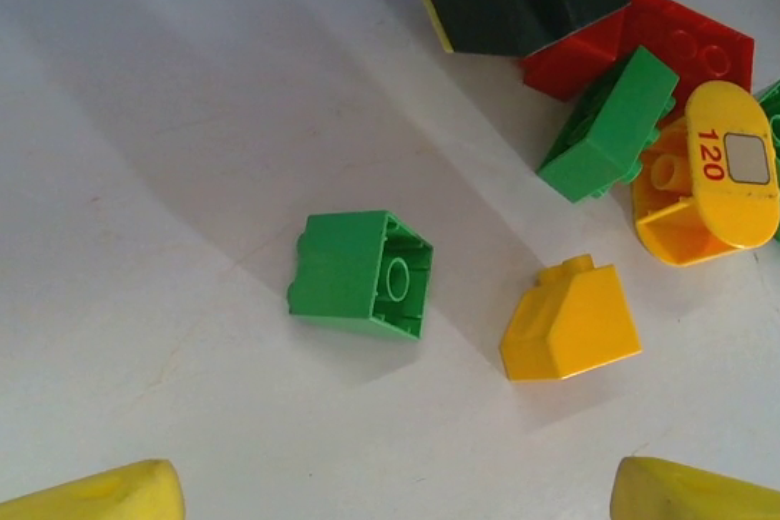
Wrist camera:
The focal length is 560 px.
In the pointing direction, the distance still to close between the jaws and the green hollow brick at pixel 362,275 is 7.1 cm.
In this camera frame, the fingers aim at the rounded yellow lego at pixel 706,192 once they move up.
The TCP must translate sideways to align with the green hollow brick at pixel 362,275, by 0.9 cm left.
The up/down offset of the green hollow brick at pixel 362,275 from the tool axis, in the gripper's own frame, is 0.5 cm up.
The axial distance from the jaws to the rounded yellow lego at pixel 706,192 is 11.7 cm.
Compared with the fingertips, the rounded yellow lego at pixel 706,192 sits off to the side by 10.7 cm right.
